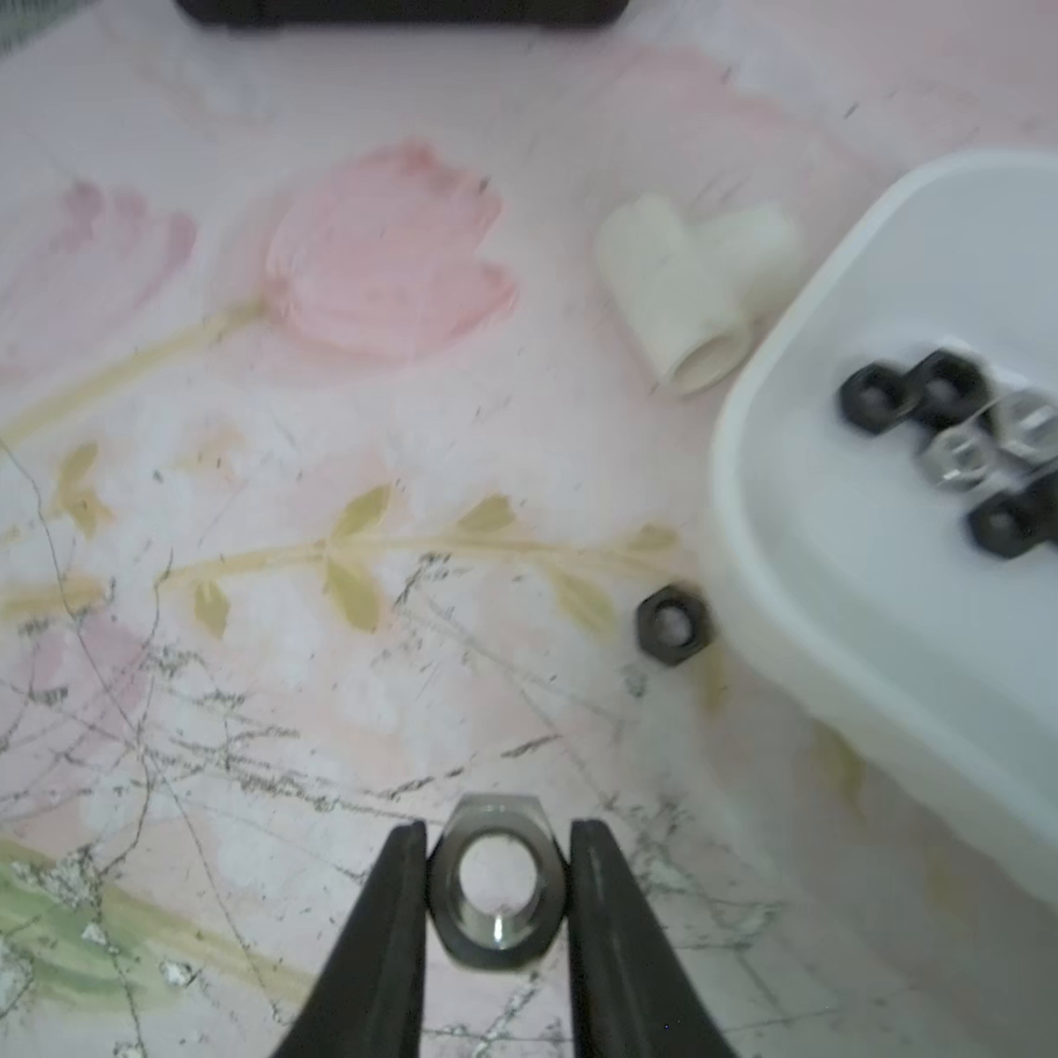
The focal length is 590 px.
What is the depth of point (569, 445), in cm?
22.4
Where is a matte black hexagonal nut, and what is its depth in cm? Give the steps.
Pixel: (949, 380)
Edge pixels: (917, 402), (982, 370)
Span in the image = √((982 − 917)² + (402 − 370)²) = 72 px
Actual span ≈ 2.4 cm
Depth = focal length × actual span / span in the image = 590 × 2.4 / 72 = 19.7 cm
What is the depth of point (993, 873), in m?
0.17
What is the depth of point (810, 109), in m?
0.28
